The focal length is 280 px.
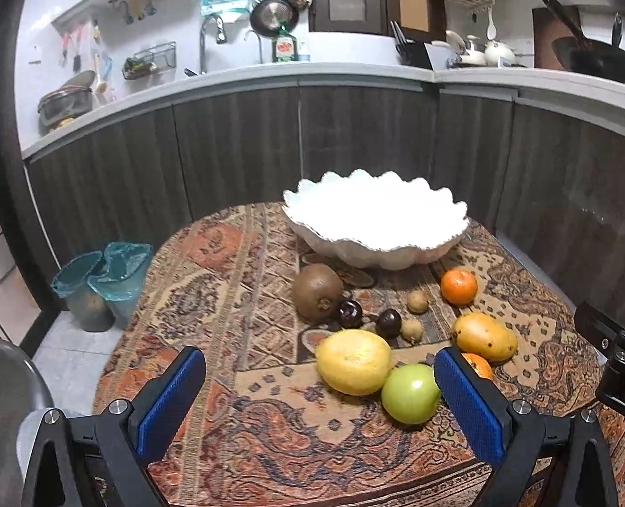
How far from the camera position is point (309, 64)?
675 millimetres

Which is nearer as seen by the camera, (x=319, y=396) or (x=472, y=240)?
(x=319, y=396)

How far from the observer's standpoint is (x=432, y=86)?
729mm

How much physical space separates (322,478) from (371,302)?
20.4 centimetres

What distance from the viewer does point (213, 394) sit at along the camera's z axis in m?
0.210

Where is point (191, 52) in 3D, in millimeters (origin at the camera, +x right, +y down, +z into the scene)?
(-609, -1017, 1022)

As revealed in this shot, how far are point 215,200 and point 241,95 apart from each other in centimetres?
36.3

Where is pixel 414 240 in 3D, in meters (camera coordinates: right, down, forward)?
(0.159, -0.021, 0.415)

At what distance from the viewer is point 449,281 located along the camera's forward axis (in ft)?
0.962

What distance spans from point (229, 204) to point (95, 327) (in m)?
0.792

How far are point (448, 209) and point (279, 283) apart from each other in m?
0.295

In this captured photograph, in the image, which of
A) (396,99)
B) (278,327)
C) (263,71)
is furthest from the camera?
(396,99)

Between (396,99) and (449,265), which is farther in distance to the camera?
(396,99)

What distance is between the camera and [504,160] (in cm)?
49.1

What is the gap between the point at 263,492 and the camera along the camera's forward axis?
0.137m

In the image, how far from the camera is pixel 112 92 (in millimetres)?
1043

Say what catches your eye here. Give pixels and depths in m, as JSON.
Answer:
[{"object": "yellow lemon", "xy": [353, 361], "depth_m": 0.191}, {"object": "green apple", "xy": [410, 394], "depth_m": 0.169}, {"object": "brown kiwi", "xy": [317, 297], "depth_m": 0.272}, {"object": "patterned tablecloth", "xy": [242, 396], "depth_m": 0.210}, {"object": "white scalloped bowl", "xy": [375, 221], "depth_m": 0.474}]

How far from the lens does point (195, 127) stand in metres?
0.761
